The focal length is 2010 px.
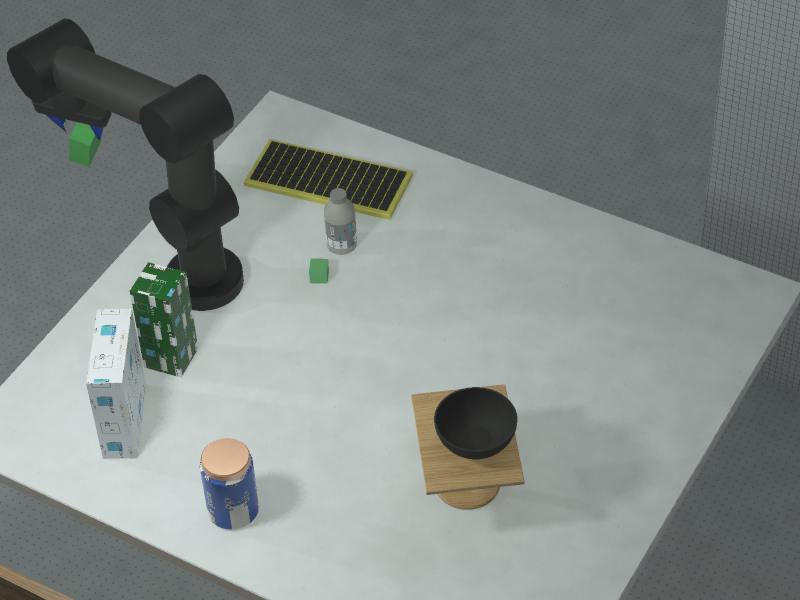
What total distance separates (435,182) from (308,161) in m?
0.251

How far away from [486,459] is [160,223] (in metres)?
0.757

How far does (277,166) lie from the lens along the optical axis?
3.892 m

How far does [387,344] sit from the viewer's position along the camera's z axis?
3.591 metres

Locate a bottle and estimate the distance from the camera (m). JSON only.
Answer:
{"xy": [340, 223], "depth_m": 3.687}

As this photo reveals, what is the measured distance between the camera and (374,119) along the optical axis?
17.032 feet

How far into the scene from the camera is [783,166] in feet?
13.409

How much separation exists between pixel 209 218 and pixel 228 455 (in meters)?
0.488

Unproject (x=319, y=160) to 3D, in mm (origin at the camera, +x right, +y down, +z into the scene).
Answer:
(-157, -271, 3900)

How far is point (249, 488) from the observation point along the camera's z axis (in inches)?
128.54

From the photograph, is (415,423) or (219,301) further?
(219,301)

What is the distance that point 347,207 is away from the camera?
3682 mm

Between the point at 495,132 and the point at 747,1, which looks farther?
the point at 495,132

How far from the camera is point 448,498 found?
3.341 meters

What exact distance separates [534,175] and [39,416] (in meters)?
1.881

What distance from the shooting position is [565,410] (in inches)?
136.76

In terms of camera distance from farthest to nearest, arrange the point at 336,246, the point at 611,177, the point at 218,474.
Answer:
the point at 611,177, the point at 336,246, the point at 218,474

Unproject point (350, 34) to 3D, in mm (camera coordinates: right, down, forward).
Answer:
(-134, -718, 5429)
